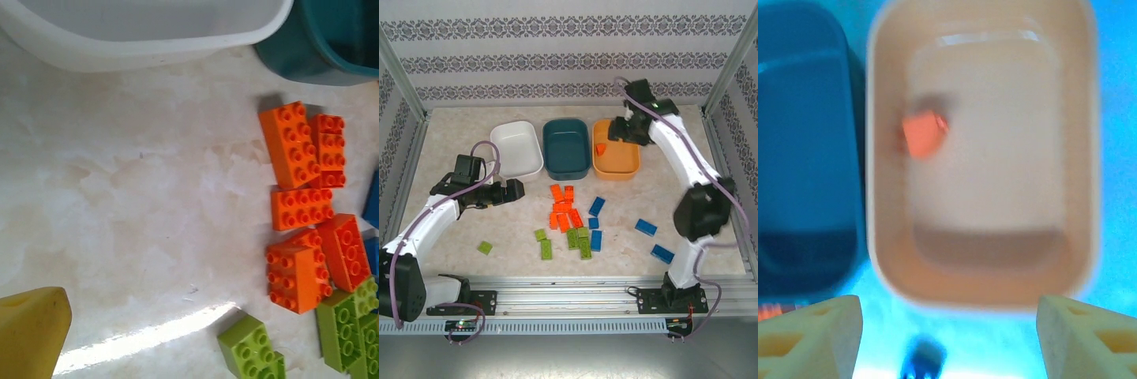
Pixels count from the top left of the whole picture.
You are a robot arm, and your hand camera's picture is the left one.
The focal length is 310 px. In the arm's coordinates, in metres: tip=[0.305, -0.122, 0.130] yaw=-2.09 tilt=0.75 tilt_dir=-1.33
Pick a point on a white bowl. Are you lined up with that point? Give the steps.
White bowl: pixel (133, 47)
Going straight down, the gripper lands at: (118, 252)
Gap right in the picture: about -0.014 m (measured in the arm's xy plane; from this camera angle, the point appears right of the landing spot)
Gap up in the picture: about 0.096 m
Picture right, in the arm's axes = (cos(yaw), sin(yaw)) = (cos(-2.09), sin(-2.09)) = (-0.496, -0.868)
Picture up, in the arm's axes = (-sin(yaw), cos(yaw)) = (0.868, -0.496)
Move = gap right * picture right + gap up * picture up = -0.014 * (-0.496, -0.868) + 0.096 * (0.868, -0.496) = (0.090, -0.035) m
Goal = tip + move = (0.305, -0.122) + (0.090, -0.035) = (0.395, -0.157) m
Distance to move = sqrt(0.090^2 + (-0.035)^2) = 0.097 m
Lined up (within 0.02 m)? 0.097 >= 0.02, so no
